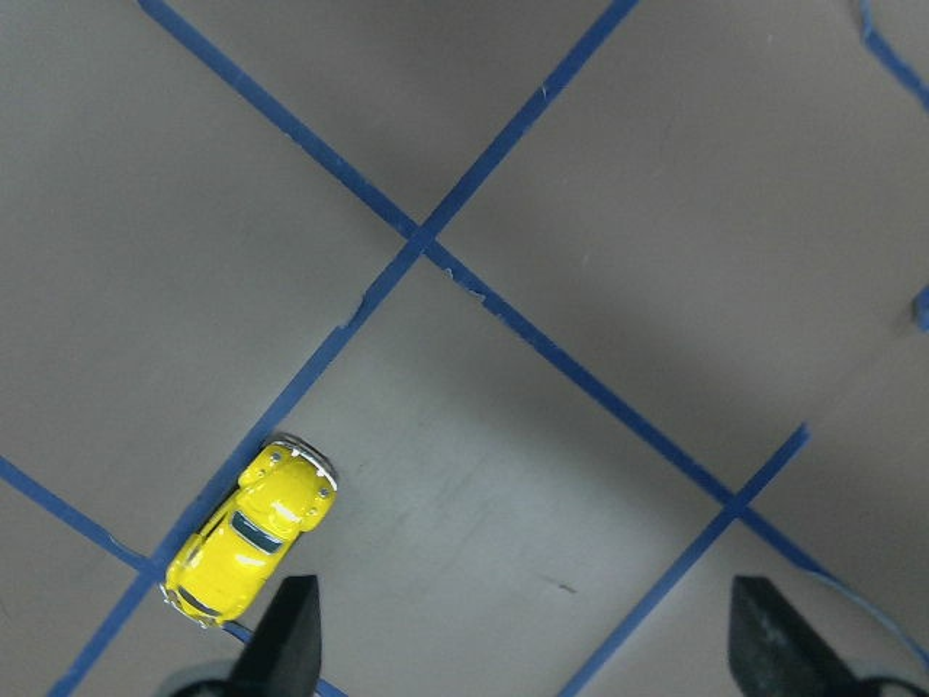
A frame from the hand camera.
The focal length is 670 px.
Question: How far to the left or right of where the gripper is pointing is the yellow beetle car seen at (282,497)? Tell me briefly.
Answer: Roughly 11.1 centimetres left for the yellow beetle car seen at (282,497).

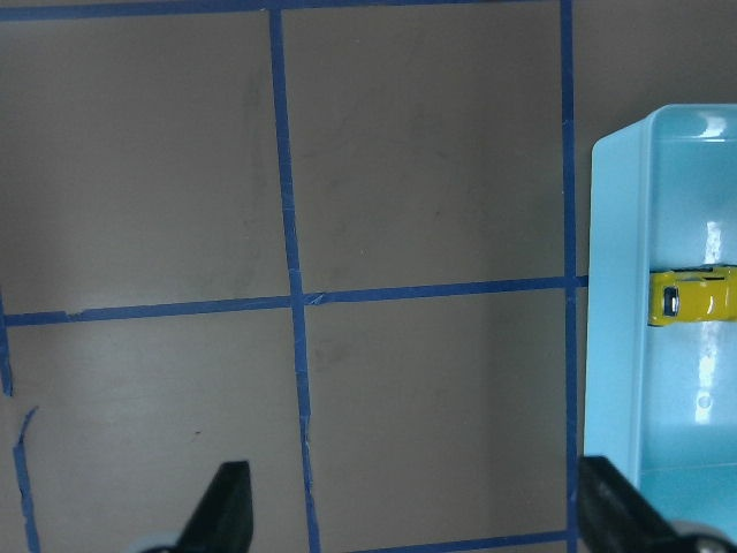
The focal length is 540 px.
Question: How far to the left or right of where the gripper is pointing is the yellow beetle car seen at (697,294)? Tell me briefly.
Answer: Roughly 25.4 centimetres right for the yellow beetle car seen at (697,294).

